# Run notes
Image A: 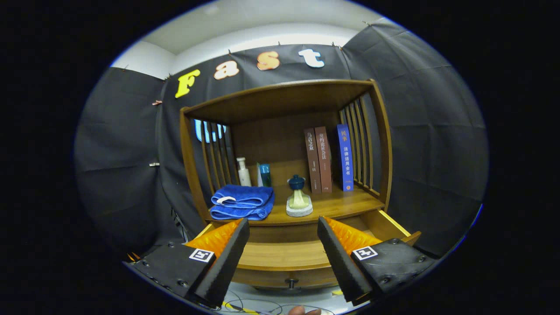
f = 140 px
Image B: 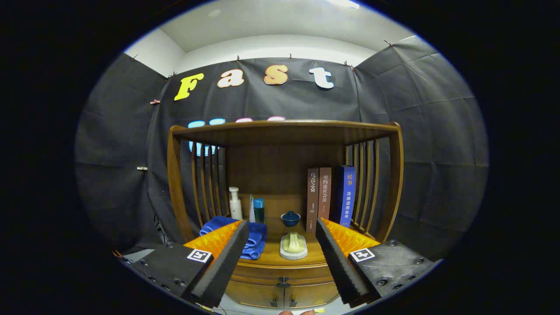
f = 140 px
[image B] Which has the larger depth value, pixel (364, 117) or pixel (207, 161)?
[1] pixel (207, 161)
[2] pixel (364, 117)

2

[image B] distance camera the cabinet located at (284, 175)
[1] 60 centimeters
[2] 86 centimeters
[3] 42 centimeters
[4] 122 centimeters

1

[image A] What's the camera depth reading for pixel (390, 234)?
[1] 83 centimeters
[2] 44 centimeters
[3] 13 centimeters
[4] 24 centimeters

4

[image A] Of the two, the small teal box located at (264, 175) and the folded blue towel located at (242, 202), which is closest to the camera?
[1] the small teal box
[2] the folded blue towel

2

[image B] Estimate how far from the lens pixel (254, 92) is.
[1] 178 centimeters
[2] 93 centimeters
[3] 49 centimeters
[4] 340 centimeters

2

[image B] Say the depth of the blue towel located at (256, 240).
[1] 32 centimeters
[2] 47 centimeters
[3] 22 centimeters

1

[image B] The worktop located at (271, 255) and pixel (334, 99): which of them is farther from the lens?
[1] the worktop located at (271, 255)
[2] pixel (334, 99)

2

